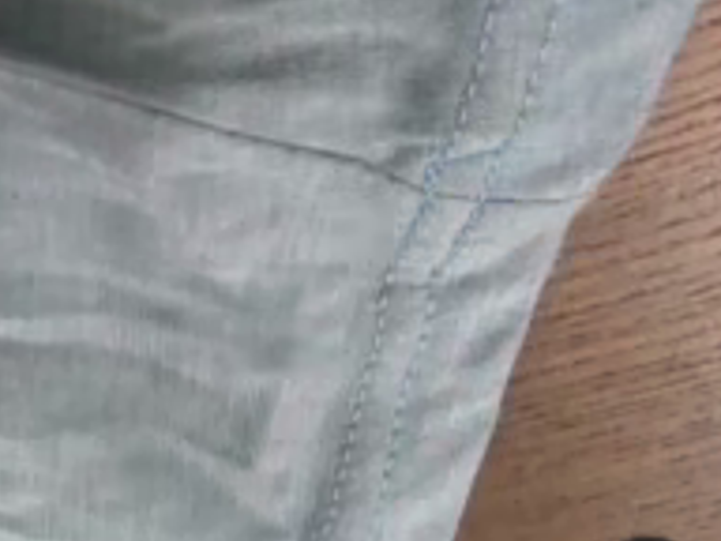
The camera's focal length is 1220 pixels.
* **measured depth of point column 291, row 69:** 6 inches
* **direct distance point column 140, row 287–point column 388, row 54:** 2 inches
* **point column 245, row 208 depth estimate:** 6 inches
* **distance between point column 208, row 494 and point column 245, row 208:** 2 inches
